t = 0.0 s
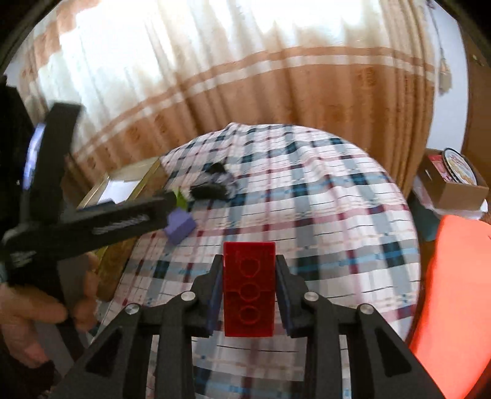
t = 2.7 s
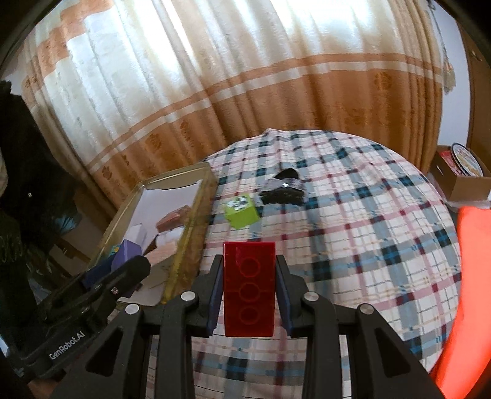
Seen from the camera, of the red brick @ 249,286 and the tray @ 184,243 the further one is the tray.
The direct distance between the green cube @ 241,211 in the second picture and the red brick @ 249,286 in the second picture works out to 15.6 centimeters.
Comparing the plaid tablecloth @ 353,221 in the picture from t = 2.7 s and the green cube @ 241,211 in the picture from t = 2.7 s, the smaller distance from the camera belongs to the plaid tablecloth.
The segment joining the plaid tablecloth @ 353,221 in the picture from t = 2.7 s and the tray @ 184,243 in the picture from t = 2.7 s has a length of 21.1 centimeters.
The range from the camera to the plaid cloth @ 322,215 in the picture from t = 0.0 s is 18.8 centimeters.
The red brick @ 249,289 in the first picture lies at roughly 10.5 centimeters from the camera.
